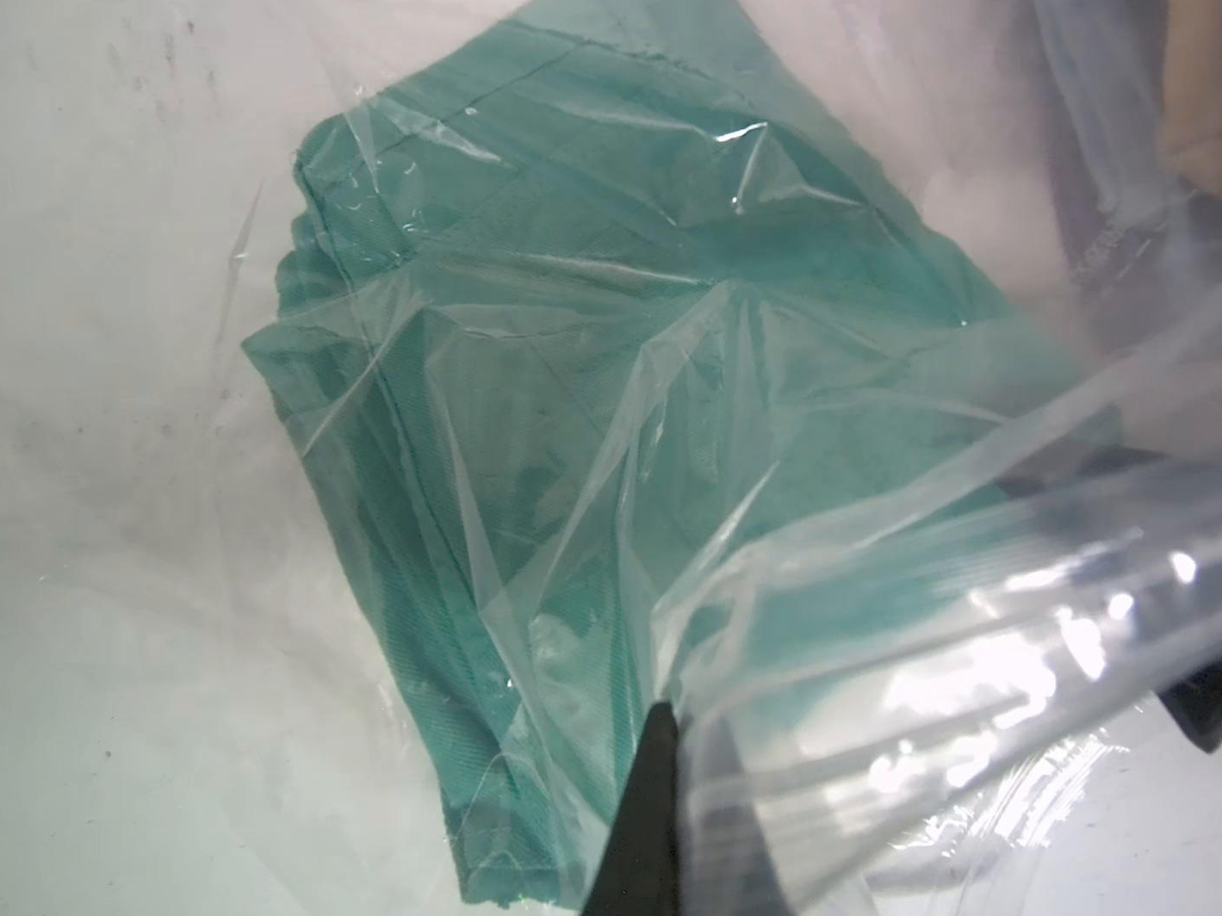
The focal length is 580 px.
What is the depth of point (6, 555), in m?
0.24
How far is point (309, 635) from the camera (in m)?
0.24
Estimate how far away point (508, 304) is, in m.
0.24
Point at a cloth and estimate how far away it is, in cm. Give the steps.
Pixel: (586, 194)
Edge pixels: (356, 596), (856, 146)
Size in the image = √((856 - 356)² + (596 - 146)²) = 673 px
Physical size ≈ 27.7 cm
Distance from the camera = focal length × physical size / size in the image = 580 × 27.7 / 673 = 23.9 cm
